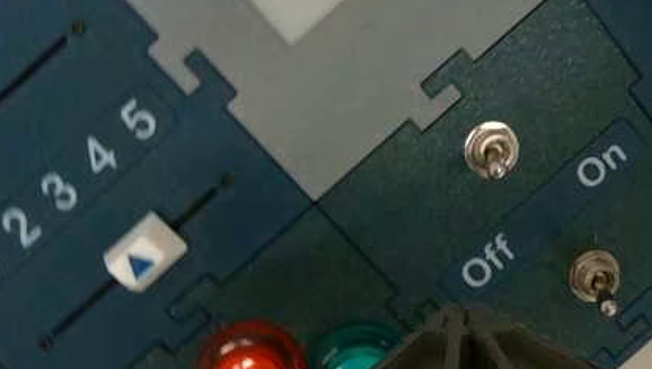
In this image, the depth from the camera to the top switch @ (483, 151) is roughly 7.8 inches.
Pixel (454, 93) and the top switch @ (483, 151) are 0.7 inches apart.
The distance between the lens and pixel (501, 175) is 7.9 inches.
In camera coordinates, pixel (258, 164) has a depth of 7.9 inches.
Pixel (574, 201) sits 8.0 inches from the camera.
